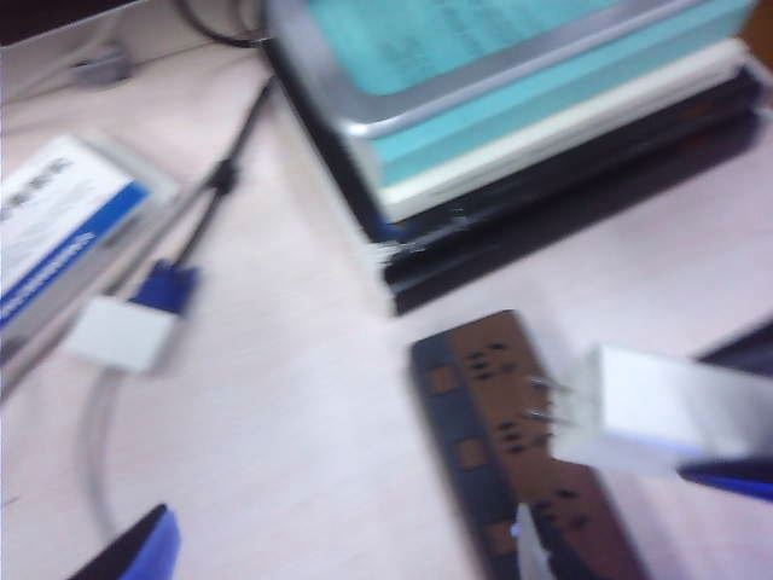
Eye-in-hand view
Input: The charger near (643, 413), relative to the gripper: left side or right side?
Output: Confirmed: right.
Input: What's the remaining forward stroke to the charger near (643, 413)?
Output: That'd be 71 millimetres.
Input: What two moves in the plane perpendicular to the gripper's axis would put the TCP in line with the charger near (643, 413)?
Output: It's 87 millimetres right and 40 millimetres down.
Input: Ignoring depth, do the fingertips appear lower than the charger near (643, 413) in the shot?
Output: Yes.
